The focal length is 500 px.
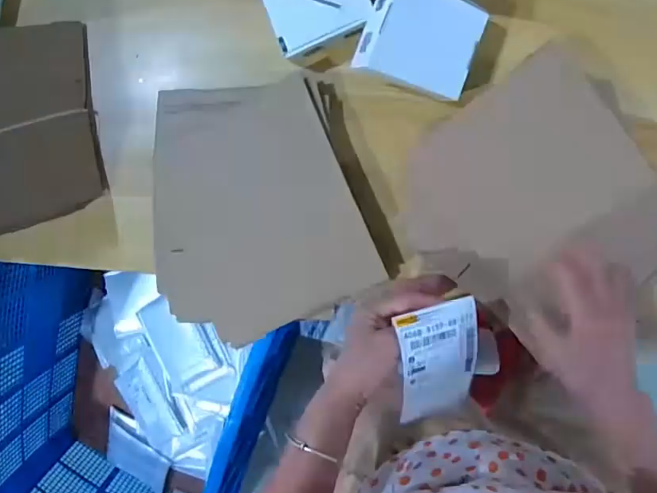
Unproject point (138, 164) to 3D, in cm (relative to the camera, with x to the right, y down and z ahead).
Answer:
(-23.4, -10.0, 55.9)

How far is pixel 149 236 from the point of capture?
568mm

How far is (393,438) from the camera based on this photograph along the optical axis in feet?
1.688

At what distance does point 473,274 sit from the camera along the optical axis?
471 mm

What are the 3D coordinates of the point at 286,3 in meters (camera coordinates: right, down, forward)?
(-0.058, -0.240, 0.453)

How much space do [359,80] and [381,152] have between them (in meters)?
0.080

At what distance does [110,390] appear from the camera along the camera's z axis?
4.499ft

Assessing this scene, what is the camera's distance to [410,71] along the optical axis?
44.3 cm

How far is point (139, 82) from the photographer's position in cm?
55.2

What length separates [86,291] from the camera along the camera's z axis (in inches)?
52.27

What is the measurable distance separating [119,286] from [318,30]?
101.2 cm

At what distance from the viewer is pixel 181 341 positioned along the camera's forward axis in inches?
46.91

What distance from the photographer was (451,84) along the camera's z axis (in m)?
0.438

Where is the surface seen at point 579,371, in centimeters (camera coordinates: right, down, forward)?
(19.9, 10.0, 34.9)
